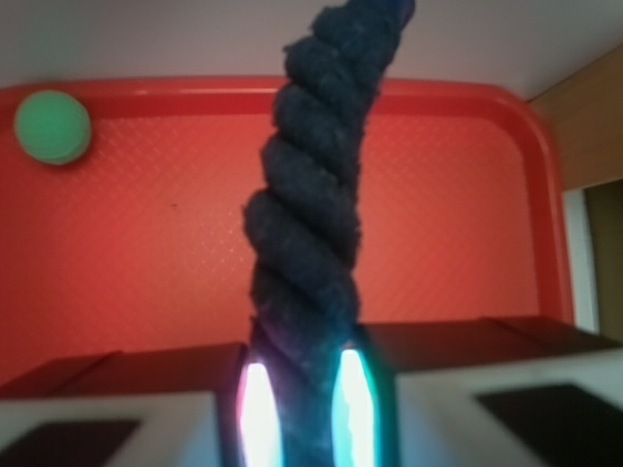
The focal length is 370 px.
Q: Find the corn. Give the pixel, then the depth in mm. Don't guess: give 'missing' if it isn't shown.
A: missing
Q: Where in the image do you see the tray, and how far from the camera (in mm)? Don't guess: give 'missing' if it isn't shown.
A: [168, 239], 220 mm
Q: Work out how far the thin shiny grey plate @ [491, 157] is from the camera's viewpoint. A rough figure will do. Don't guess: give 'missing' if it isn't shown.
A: missing
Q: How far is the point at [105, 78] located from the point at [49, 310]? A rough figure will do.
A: It comes to 142 mm.
